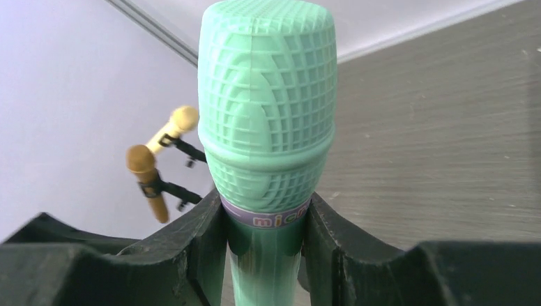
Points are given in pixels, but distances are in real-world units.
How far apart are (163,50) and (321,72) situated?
0.89 m

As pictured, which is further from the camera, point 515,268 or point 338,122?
point 338,122

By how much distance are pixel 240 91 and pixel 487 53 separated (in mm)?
518

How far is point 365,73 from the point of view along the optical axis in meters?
0.63

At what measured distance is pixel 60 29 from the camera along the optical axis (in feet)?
2.31

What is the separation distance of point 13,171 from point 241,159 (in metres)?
0.76

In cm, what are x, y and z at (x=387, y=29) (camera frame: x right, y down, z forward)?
(24.0, -25.4, 62.1)

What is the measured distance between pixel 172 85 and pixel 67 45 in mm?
263

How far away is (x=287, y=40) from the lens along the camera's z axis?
7.6cm

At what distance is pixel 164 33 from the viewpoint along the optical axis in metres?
0.85

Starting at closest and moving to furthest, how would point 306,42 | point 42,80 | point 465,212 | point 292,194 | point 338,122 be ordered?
1. point 306,42
2. point 292,194
3. point 465,212
4. point 338,122
5. point 42,80

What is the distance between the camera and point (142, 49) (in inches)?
32.50

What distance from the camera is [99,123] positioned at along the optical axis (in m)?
0.75

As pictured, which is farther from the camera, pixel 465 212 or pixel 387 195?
pixel 387 195

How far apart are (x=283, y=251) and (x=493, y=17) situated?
21.90 inches

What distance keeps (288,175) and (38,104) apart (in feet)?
2.57

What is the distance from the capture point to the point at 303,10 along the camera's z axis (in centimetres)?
8.6

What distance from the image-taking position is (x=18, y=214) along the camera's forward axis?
24.96 inches

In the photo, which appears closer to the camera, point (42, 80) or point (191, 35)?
point (42, 80)

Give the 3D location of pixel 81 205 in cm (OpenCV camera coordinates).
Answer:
(-44.8, 12.6, 71.0)

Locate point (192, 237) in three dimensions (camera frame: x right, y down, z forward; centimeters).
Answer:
(-2.2, 2.4, 8.5)

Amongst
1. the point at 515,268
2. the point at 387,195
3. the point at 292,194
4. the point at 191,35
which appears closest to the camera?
the point at 515,268

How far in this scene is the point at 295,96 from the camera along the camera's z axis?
8.2cm
